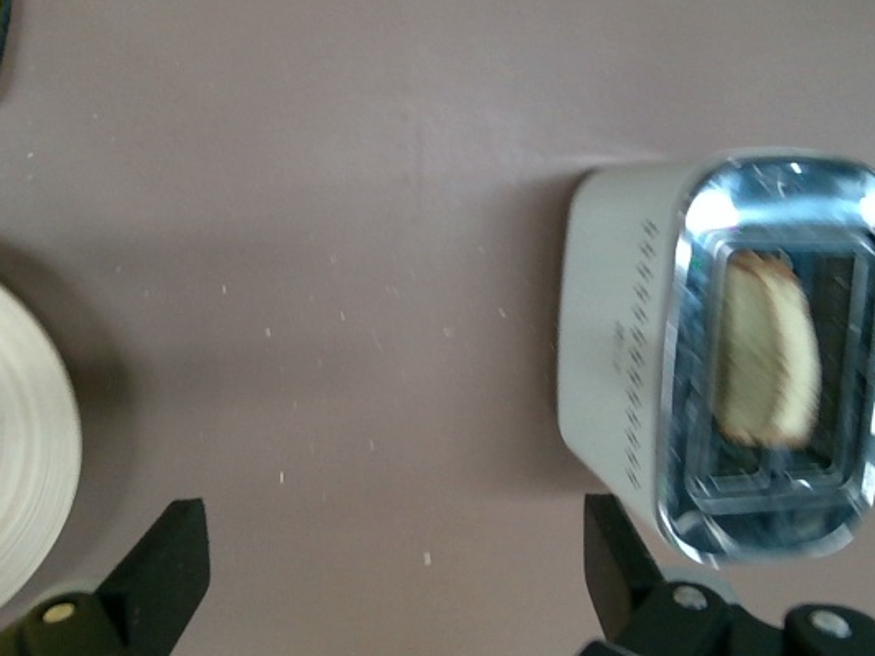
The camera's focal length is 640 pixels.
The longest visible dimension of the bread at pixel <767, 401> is 0.11 meters.
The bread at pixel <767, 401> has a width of 0.05 meters.
